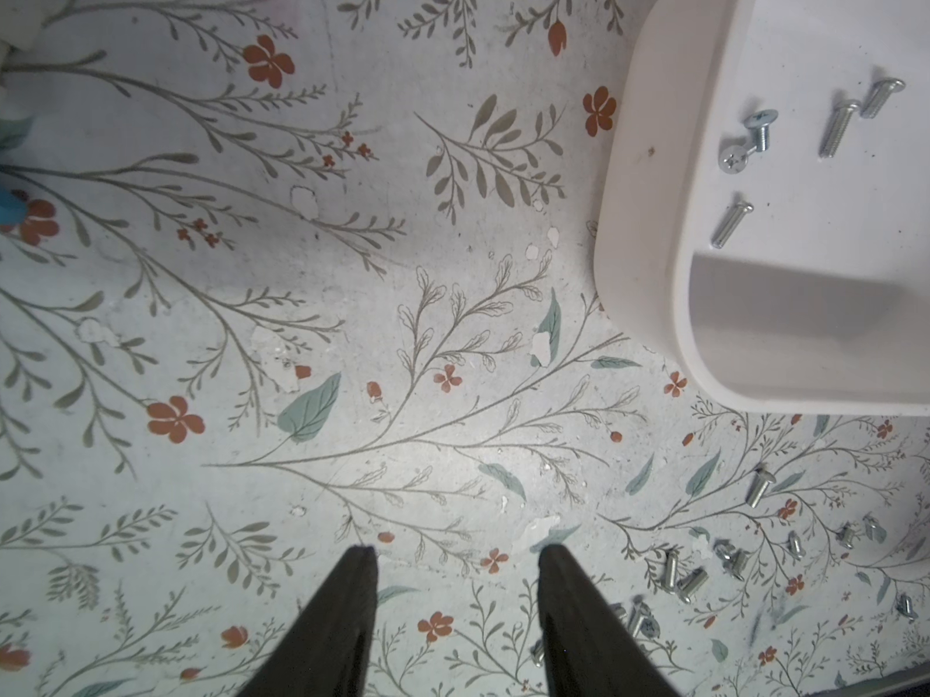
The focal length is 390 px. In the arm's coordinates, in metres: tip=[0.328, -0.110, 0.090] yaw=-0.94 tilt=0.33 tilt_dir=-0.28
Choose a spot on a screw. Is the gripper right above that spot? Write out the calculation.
Screw: pixel (842, 112)
Where the gripper would land: (417, 410)
Gap right in the image ≈ 0.204 m
Gap up in the image ≈ 0.123 m
Image right, in the arm's axes = (cos(yaw), sin(yaw)) = (cos(-0.94), sin(-0.94)) = (0.590, -0.808)
Image up, in the arm's axes = (-sin(yaw), cos(yaw)) = (0.808, 0.590)
Move = gap right × image right + gap up × image up = 0.204 × (0.590, -0.808) + 0.123 × (0.808, 0.590) = (0.220, -0.092) m
New position = tip + move = (0.328, -0.110) + (0.220, -0.092) = (0.548, -0.202) m
Distance to move = √(0.220² + (-0.092)²) = 0.238 m
Lined up (within 0.02 m)? 0.238 ≥ 0.02, so no
